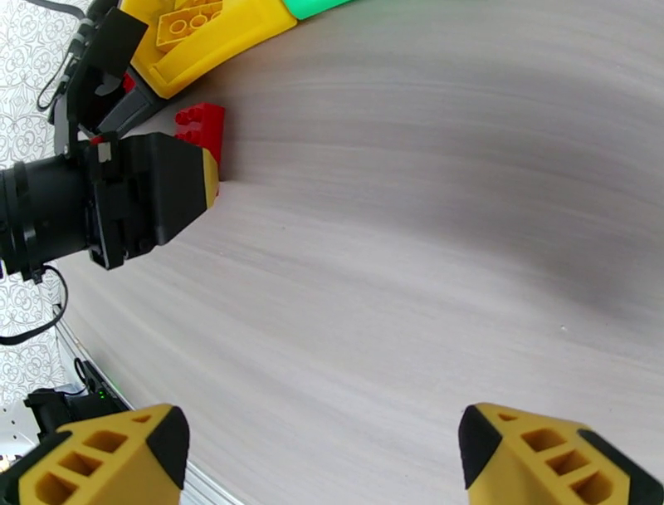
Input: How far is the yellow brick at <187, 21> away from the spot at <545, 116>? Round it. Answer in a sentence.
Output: The estimated distance from the spot at <545, 116> to the yellow brick at <187, 21> is 9 inches.
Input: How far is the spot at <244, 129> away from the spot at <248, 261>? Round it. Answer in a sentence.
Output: The estimated distance from the spot at <248, 261> to the spot at <244, 129> is 3 inches.
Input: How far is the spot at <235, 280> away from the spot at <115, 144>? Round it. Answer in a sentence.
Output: The estimated distance from the spot at <115, 144> to the spot at <235, 280> is 5 inches.
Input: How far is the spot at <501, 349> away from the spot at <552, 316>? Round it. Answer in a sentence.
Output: The estimated distance from the spot at <552, 316> to the spot at <501, 349> is 1 inch.
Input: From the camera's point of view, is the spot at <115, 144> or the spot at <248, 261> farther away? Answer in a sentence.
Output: Of the pair the spot at <248, 261> and the spot at <115, 144>, the one farther out is the spot at <248, 261>.
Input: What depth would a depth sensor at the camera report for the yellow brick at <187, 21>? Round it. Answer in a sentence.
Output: The distance from the camera to the yellow brick at <187, 21> is 8 inches.
